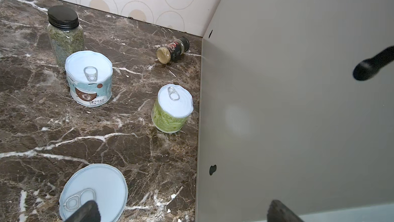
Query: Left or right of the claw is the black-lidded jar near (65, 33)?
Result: left
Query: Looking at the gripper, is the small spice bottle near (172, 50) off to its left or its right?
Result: left
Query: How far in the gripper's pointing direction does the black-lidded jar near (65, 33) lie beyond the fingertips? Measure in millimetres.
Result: 254
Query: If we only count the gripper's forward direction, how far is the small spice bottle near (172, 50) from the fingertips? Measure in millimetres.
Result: 414
